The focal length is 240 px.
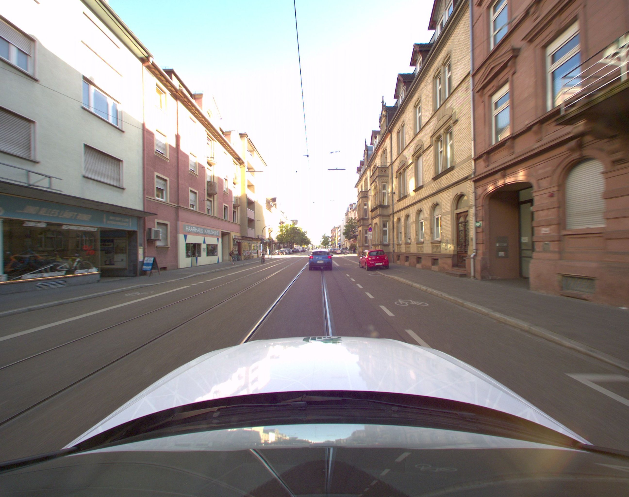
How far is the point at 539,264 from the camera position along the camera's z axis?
7.22 m

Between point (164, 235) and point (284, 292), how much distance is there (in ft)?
44.6

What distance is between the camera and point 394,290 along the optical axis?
28.5 ft

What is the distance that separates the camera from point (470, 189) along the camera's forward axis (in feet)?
35.1

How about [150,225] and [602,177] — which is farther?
[150,225]

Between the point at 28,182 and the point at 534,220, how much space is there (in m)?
18.0

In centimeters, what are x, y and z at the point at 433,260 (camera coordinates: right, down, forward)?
(697, 77, 1430)

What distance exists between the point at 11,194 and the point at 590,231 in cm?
1824

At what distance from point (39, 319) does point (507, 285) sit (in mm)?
13528

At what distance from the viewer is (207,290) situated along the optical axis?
9.00 meters

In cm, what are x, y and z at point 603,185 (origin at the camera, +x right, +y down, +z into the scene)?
(687, -147, 569)

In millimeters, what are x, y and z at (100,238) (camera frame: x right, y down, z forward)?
(-13494, -514, 14525)

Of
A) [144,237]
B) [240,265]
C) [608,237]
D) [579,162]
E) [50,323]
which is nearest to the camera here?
[50,323]

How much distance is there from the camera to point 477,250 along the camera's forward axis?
33.5ft

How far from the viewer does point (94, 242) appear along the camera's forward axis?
14487 mm

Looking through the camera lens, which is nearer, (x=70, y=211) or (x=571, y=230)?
(x=571, y=230)

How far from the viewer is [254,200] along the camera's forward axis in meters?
37.5

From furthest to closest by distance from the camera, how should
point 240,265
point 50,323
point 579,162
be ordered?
point 240,265
point 579,162
point 50,323

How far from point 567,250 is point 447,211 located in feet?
20.8

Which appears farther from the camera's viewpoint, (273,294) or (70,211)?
(70,211)

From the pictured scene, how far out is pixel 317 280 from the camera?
11410mm

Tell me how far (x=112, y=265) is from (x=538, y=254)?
68.3 ft

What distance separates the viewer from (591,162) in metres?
6.13
